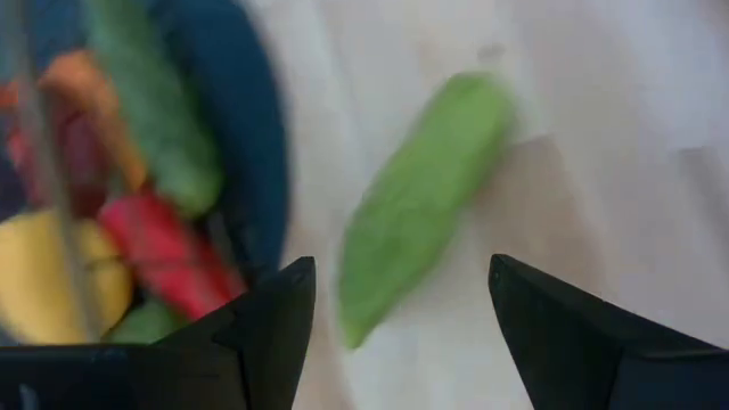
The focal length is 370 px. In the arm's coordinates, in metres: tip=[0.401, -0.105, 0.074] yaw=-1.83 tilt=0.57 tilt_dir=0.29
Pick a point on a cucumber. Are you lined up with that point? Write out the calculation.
Cucumber: pixel (416, 216)
Going straight down, the gripper lands at: (429, 268)
Gap right in the picture ~ -0.003 m
Gap up in the picture ~ 0.021 m
Picture right, in the arm's axes = (cos(yaw), sin(yaw)) = (cos(-1.83), sin(-1.83)) = (-0.256, -0.967)
Picture up, in the arm's axes = (-sin(yaw), cos(yaw)) = (0.967, -0.256)
Move = gap right * picture right + gap up * picture up = -0.003 * (-0.256, -0.967) + 0.021 * (0.967, -0.256) = (0.021, -0.002) m
Target = tip + move = (0.401, -0.105) + (0.021, -0.002) = (0.422, -0.107) m
Distance to move = sqrt(0.021**2 + (-0.002)**2) = 0.021 m
Lined up (within 0.02 m)? 0.021 >= 0.02, so no
